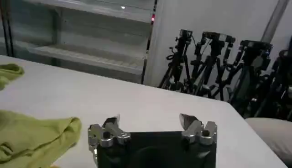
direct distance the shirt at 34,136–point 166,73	1.2 m
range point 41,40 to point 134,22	0.8 m
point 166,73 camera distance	1.4 m
